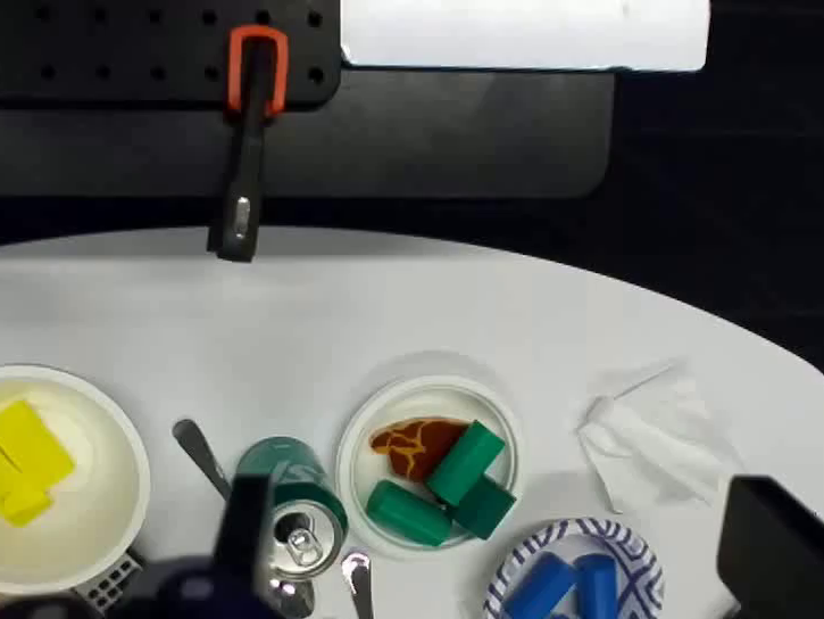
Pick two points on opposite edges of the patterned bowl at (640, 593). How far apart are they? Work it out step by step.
Actual size ≈ 15.9 cm
Edges: (483, 604), (662, 604)
Size in pixels = 662 − 483 = 179 px
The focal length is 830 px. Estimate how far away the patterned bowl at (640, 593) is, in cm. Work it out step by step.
Distance from the camera = focal length × actual size / size in pixels = 830 × 15.9 / 179 = 73.7 cm
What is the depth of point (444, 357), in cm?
63.9
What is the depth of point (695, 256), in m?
1.61
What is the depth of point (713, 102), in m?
1.55
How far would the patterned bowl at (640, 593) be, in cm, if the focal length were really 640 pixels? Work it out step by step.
Distance from the camera = focal length × actual size / size in pixels = 640 × 15.9 / 179 = 56.8 cm
